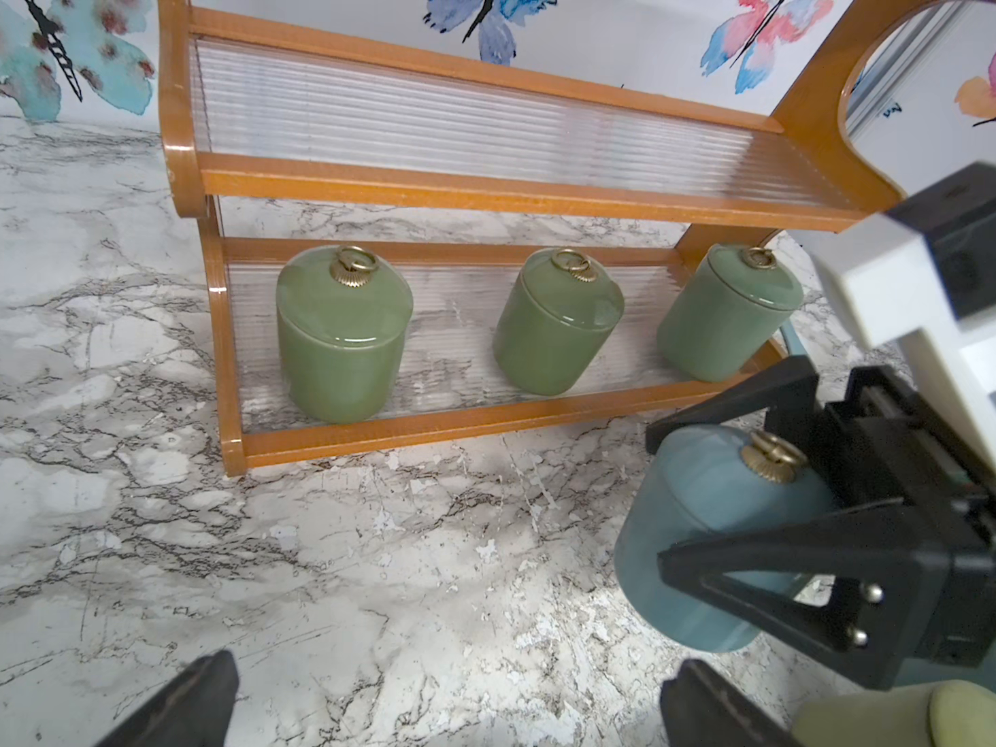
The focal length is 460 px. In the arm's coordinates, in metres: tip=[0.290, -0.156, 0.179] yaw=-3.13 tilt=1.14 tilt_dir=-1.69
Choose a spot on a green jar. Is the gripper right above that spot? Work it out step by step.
Green jar: pixel (341, 293)
Going straight down, the gripper lands at: (359, 740)
Error right in the picture ≈ -0.039 m
Error up in the picture ≈ 0.176 m
Picture right, in the arm's axes = (cos(yaw), sin(yaw)) = (cos(-3.13), sin(-3.13)) = (-1.000, -0.012)
Picture up, in the arm's axes = (-sin(yaw), cos(yaw)) = (0.012, -1.000)
Move = error right × picture right + error up × picture up = -0.039 × (-1.000, -0.012) + 0.176 × (0.012, -1.000) = (0.041, -0.176) m
Goal = tip + move = (0.290, -0.156) + (0.041, -0.176) = (0.331, -0.332) m
Length of the move = √(0.041² + (-0.176)²) = 0.181 m
Lined up (within 0.02 m)? 0.181 ≥ 0.02, so no
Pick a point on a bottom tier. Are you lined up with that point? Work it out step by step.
Bottom tier: pixel (455, 398)
Going straight down, the gripper lands at: (359, 740)
Error right in the picture ≈ 0.051 m
Error up in the picture ≈ 0.205 m
Picture right, in the arm's axes = (cos(yaw), sin(yaw)) = (cos(-3.13), sin(-3.13)) = (-1.000, -0.012)
Picture up, in the arm's axes = (-sin(yaw), cos(yaw)) = (0.012, -1.000)
Move = error right × picture right + error up × picture up = 0.051 × (-1.000, -0.012) + 0.205 × (0.012, -1.000) = (-0.049, -0.206) m
Goal = tip + move = (0.290, -0.156) + (-0.049, -0.206) = (0.241, -0.362) m
Length of the move = √((-0.049)² + (-0.206)²) = 0.212 m
Lined up (within 0.02 m)? 0.212 ≥ 0.02, so no
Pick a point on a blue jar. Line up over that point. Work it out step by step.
Blue jar: pixel (727, 480)
Going straight down, the gripper lands at: (359, 740)
Error right in the picture ≈ 0.128 m
Error up in the picture ≈ 0.077 m
Picture right, in the arm's axes = (cos(yaw), sin(yaw)) = (cos(-3.13), sin(-3.13)) = (-1.000, -0.012)
Picture up, in the arm's axes = (-sin(yaw), cos(yaw)) = (0.012, -1.000)
Move = error right × picture right + error up × picture up = 0.128 × (-1.000, -0.012) + 0.077 × (0.012, -1.000) = (-0.127, -0.079) m
Goal = tip + move = (0.290, -0.156) + (-0.127, -0.079) = (0.163, -0.235) m
Length of the move = √((-0.127)² + (-0.079)²) = 0.150 m
Already lined up (within 0.02 m)? 0.150 ≥ 0.02, so no
